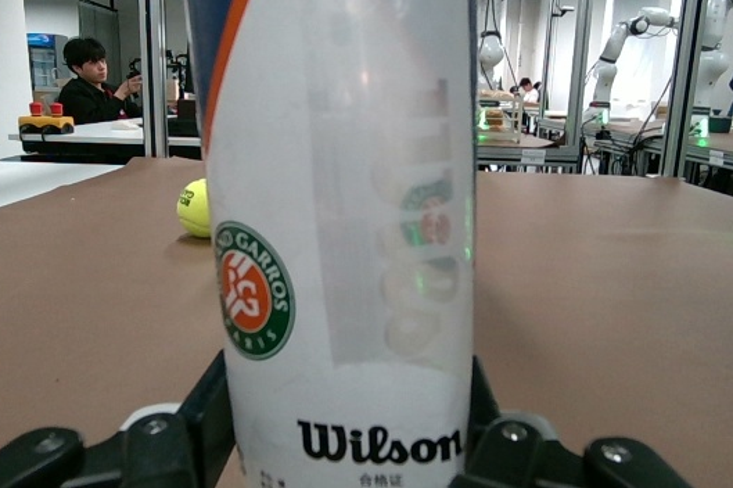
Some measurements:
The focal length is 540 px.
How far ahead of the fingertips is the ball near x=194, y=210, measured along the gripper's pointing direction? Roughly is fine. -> About 16in.
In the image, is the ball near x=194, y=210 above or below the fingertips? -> Above.
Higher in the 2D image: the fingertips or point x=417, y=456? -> The fingertips.
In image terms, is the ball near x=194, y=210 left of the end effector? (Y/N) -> Y
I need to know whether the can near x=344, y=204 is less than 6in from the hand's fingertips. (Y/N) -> Y
